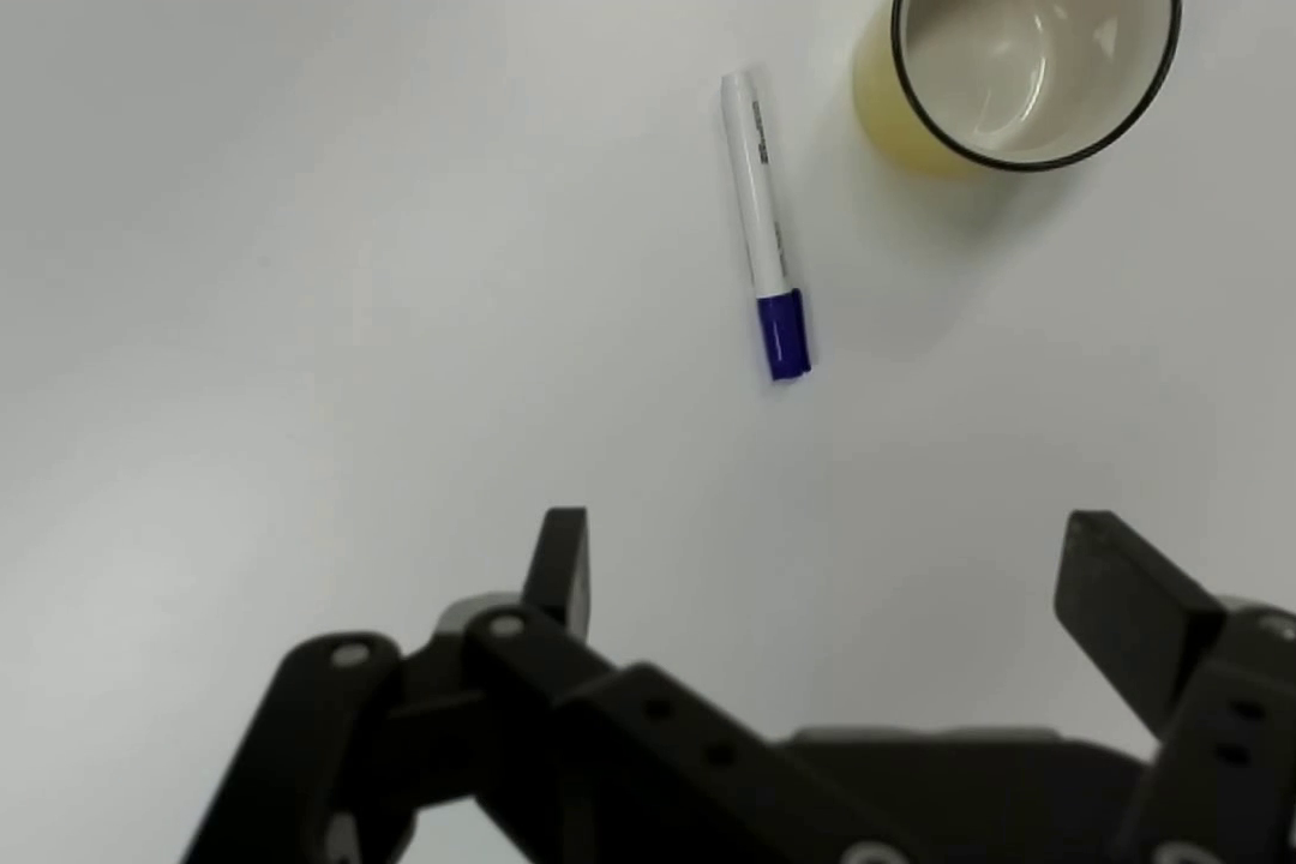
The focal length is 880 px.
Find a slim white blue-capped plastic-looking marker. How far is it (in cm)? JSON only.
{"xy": [780, 301], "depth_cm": 39.1}
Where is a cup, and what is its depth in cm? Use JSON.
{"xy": [1003, 85], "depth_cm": 37.9}
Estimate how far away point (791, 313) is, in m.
0.393
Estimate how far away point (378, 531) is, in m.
0.418
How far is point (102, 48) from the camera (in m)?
0.373
